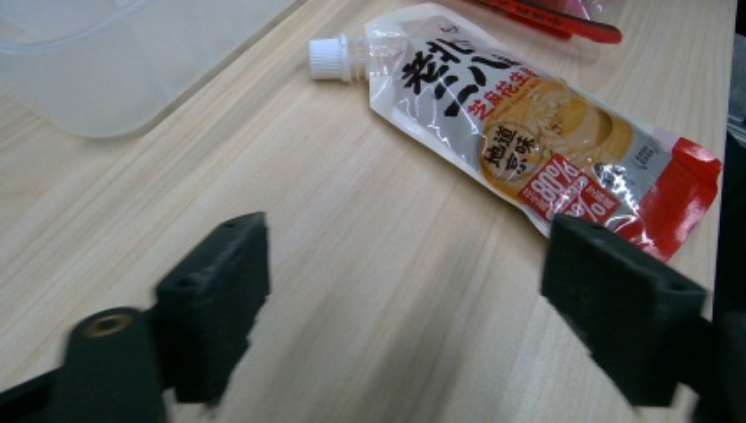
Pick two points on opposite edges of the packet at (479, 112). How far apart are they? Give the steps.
Actual size ≈ 16.1 cm
Endpoints: (339, 36), (692, 228)
Size in pixels = √((692 − 339)² + (228 − 36)²) = 402 px
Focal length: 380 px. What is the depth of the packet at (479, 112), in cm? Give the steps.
Depth = focal length × actual size ÷ size in pixels = 380 × 16.1 ÷ 402 = 15.2 cm
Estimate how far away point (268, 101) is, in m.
0.17
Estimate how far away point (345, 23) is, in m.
0.21
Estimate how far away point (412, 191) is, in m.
0.16
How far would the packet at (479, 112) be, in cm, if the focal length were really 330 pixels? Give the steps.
Depth = focal length × actual size ÷ size in pixels = 330 × 16.1 ÷ 402 = 13.2 cm
